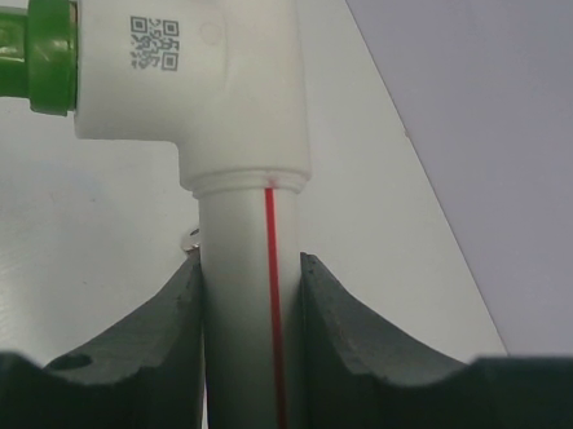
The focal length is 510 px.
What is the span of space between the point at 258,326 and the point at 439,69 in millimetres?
550

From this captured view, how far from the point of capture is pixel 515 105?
542mm

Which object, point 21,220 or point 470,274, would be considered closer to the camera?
point 21,220

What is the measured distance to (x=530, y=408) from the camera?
0.033 m

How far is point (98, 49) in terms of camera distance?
10.0 cm

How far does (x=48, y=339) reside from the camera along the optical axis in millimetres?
436

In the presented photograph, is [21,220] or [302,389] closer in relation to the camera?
[302,389]

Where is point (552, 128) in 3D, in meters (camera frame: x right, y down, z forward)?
(0.269, -0.087, 0.521)

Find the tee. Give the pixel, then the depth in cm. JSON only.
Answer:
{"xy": [234, 61], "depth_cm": 11.6}

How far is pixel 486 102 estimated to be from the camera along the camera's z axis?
0.565 m

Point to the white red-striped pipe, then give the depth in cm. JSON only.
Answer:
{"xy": [234, 410], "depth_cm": 11.3}

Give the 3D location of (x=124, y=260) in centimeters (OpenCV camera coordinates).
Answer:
(-15.6, 4.4, 47.9)

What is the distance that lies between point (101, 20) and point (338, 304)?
3.00 inches

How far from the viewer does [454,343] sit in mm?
663

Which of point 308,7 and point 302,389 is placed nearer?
point 302,389

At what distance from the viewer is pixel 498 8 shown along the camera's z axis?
0.511 metres

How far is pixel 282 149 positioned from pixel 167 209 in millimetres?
406

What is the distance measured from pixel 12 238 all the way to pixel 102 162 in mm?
108

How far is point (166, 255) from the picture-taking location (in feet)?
1.638
